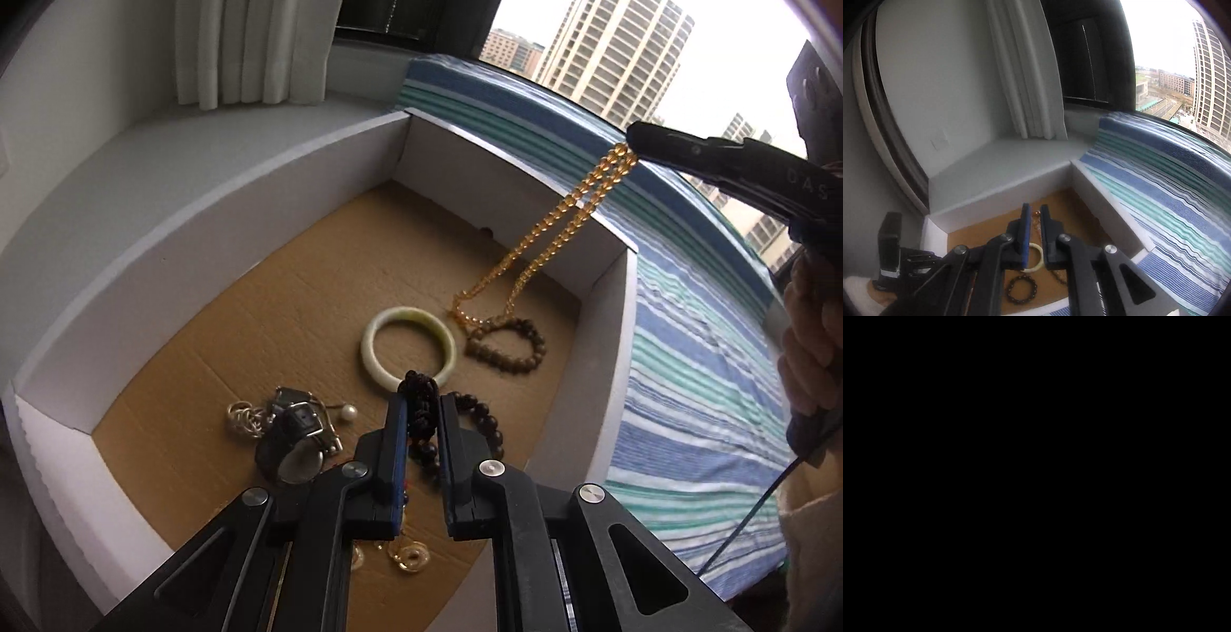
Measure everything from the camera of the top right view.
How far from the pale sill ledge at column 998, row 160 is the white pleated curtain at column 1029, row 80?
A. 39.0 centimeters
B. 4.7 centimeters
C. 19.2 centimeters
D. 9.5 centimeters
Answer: A. 39.0 centimeters
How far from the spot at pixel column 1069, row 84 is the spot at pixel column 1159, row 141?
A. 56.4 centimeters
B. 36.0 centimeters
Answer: A. 56.4 centimeters
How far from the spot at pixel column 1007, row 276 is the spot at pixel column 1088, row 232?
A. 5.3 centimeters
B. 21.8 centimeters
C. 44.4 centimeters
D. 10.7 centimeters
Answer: B. 21.8 centimeters
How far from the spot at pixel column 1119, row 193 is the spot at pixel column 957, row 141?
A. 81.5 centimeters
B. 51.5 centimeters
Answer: A. 81.5 centimeters
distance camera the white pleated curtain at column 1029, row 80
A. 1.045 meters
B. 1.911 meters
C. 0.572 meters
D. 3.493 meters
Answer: C. 0.572 meters
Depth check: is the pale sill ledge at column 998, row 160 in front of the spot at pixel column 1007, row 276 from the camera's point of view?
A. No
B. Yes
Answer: A. No
